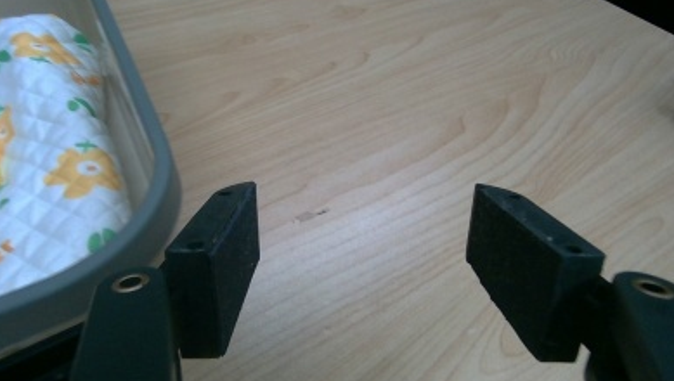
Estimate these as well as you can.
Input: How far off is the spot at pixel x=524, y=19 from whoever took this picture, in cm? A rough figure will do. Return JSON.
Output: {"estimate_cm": 39}
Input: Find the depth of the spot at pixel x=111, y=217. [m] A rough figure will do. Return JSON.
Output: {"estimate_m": 0.15}
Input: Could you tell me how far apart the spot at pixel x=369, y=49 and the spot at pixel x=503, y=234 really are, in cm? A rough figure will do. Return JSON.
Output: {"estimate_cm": 27}
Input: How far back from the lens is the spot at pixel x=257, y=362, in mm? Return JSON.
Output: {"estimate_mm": 160}
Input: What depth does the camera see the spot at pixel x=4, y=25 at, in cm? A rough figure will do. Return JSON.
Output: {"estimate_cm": 20}
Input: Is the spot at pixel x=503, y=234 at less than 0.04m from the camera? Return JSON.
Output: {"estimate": false}
